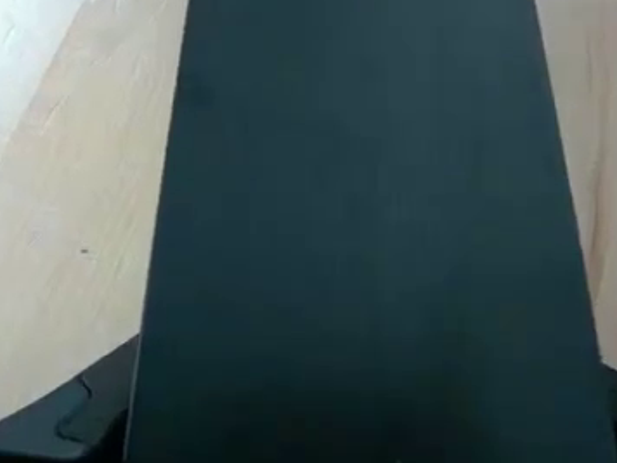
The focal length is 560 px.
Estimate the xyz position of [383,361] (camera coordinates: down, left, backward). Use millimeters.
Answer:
(15, -9, -67)

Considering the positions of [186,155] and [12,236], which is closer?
[186,155]

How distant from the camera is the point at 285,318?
0.069m

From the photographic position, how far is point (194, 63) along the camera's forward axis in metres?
0.081

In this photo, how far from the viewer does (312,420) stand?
0.210 ft

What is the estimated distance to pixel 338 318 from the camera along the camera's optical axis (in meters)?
0.069

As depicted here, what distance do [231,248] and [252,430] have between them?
22mm

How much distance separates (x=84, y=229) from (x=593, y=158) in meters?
0.122

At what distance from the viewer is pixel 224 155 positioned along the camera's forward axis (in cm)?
7.6

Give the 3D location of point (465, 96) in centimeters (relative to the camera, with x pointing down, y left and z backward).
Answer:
(-1.9, -2.2, -8.1)

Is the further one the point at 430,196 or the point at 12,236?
the point at 12,236

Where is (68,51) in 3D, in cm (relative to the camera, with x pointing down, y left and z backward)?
(-4.7, 6.3, -14.3)

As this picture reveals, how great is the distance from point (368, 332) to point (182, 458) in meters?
0.026

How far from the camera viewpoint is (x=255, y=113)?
0.079m

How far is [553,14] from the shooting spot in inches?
5.82

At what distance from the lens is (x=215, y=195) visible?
0.243ft

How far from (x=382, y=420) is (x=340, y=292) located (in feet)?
0.052

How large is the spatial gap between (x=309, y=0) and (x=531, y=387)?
2.45 inches

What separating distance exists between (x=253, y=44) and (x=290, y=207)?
27mm

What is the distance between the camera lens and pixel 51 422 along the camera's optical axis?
2.39 inches

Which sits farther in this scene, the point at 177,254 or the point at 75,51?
the point at 75,51
